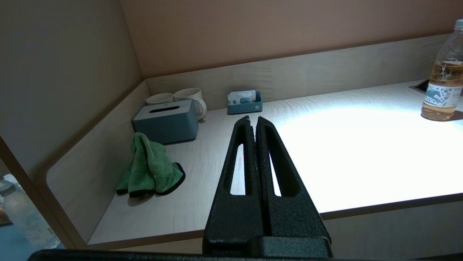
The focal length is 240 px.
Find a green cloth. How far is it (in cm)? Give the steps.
Pixel: (153, 175)
Opposite edges: (131, 163), (182, 180)
Size in the image = √((182 - 131)² + (180 - 163)²) = 54 px
Actual size ≈ 11.4 cm
Depth = focal length × actual size / size in the image = 240 × 11.4 / 54 = 50.7 cm
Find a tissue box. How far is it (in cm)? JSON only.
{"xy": [166, 120], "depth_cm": 63.8}
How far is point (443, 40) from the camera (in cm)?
79.0
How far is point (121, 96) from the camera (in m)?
0.632
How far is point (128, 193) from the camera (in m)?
0.510
